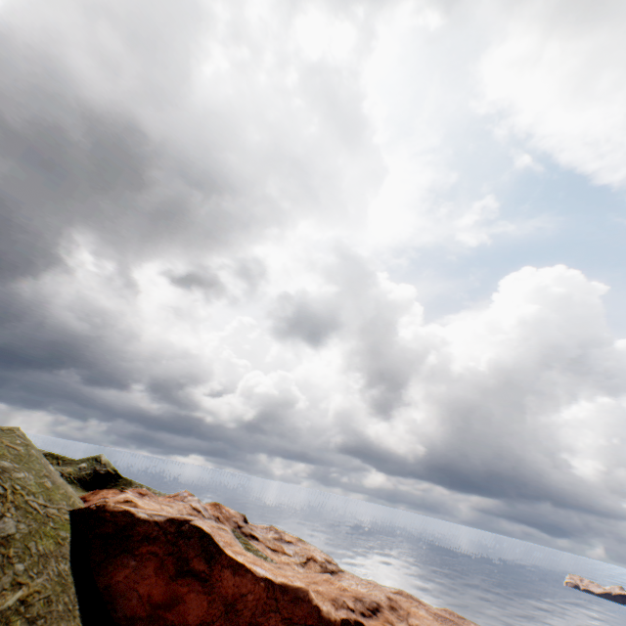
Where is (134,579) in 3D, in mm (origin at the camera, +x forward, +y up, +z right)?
(23016, -19599, -13126)

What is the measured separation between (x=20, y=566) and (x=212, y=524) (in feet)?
64.8

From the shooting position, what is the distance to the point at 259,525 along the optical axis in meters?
46.0

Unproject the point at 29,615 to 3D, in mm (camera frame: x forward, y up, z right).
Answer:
(17609, -17032, -15931)

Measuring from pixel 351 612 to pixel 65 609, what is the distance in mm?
24812

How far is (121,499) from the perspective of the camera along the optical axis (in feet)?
92.4

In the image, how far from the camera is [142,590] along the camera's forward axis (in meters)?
22.7

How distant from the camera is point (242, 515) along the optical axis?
143 feet

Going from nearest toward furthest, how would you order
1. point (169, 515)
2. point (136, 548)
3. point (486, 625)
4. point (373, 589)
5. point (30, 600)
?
point (30, 600) < point (136, 548) < point (169, 515) < point (373, 589) < point (486, 625)

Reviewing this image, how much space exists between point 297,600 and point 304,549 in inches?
849

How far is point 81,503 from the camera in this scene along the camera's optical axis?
27375 mm

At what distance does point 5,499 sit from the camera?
21203 millimetres

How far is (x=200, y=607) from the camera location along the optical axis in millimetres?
23047

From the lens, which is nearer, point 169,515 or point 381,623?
point 169,515

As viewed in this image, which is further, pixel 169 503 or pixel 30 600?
pixel 169 503

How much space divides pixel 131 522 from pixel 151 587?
193 inches

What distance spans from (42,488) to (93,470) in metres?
21.3

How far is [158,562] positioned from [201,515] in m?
11.8

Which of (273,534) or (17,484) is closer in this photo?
(17,484)

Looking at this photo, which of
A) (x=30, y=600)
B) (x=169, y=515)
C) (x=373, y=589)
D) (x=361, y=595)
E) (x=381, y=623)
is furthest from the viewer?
(x=373, y=589)

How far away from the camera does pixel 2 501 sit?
20953 millimetres

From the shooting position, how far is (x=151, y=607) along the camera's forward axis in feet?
73.7

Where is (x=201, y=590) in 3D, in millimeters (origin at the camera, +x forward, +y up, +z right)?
(23781, -21069, -8509)
